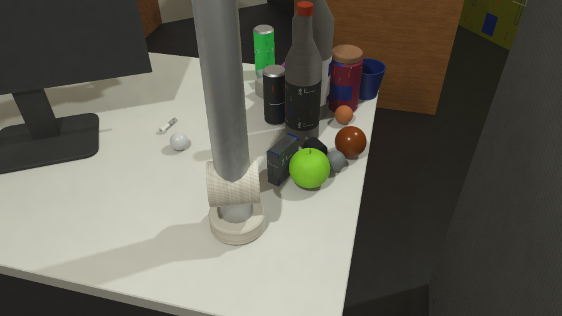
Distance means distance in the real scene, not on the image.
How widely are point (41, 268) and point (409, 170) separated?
180.3 centimetres

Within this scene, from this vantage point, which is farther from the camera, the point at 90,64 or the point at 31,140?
the point at 31,140

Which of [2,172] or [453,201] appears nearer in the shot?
[2,172]

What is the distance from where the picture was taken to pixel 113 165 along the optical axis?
93.8 centimetres

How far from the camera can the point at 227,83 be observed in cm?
60.5

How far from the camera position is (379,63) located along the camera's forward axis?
1.112 meters

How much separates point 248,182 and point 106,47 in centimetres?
44.5

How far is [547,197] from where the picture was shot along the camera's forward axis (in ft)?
2.383

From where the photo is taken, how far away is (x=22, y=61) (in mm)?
871

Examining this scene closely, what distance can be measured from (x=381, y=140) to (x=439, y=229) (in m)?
0.646

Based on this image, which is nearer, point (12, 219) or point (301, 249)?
point (301, 249)

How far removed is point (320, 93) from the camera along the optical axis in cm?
92.5

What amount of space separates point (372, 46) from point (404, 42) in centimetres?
16.7

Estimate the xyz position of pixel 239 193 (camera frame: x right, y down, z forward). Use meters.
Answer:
(-0.065, 0.056, 0.708)

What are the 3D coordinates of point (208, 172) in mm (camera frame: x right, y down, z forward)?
(-115, 22, 706)

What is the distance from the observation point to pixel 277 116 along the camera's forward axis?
1.021m

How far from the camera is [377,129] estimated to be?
2.475 meters

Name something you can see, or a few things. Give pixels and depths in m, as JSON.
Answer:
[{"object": "ball", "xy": [179, 140], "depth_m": 0.948}, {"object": "bolt", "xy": [167, 125], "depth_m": 1.026}]
